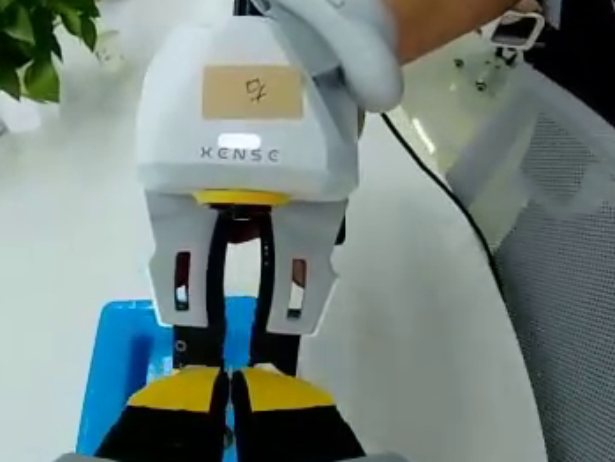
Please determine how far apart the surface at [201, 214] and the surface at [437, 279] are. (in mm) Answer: 250 mm
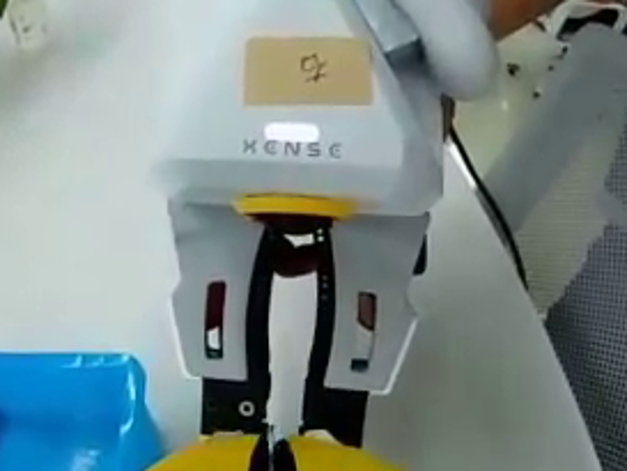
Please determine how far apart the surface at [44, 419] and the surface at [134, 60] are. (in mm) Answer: 474 mm
